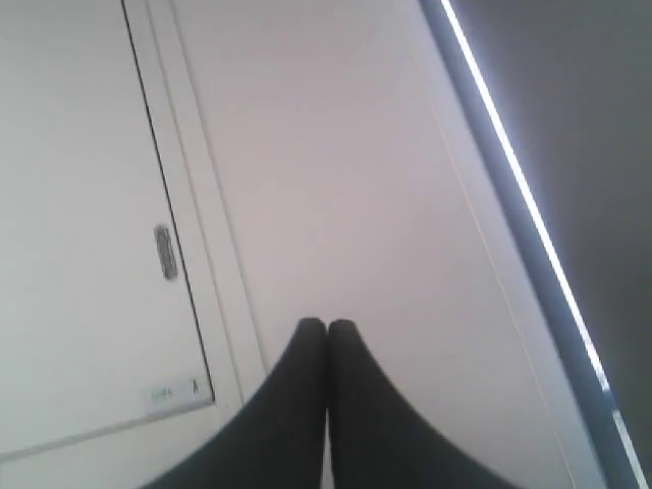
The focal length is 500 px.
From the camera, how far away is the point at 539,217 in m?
0.961

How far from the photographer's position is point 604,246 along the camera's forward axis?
829 mm

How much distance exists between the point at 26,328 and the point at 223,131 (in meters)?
0.531

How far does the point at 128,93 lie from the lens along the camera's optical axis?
1.061m

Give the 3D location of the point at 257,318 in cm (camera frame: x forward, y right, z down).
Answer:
(96.1, -12.9, 18.1)

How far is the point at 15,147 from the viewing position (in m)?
1.004

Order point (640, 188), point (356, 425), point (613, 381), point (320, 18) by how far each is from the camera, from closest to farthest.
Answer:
1. point (356, 425)
2. point (640, 188)
3. point (613, 381)
4. point (320, 18)

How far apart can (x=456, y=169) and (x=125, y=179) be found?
682 mm

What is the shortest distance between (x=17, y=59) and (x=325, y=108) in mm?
648

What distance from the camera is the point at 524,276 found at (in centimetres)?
98.9

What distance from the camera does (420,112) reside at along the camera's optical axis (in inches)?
43.46

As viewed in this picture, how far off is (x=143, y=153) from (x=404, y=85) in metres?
0.581

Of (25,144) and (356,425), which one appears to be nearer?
(356,425)

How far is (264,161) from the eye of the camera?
1.050m

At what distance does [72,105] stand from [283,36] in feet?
1.543

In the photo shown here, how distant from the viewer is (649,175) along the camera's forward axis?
2.407 ft

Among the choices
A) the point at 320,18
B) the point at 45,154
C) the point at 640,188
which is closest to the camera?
the point at 640,188

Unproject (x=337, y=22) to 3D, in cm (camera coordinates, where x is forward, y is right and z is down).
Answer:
(115.3, 3.0, -45.9)

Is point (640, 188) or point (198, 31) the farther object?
point (198, 31)

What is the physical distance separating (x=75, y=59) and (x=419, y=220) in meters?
0.794

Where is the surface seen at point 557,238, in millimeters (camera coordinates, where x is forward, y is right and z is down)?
(925, 426, 28)

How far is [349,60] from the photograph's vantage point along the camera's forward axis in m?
1.131

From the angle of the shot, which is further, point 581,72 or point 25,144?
point 25,144
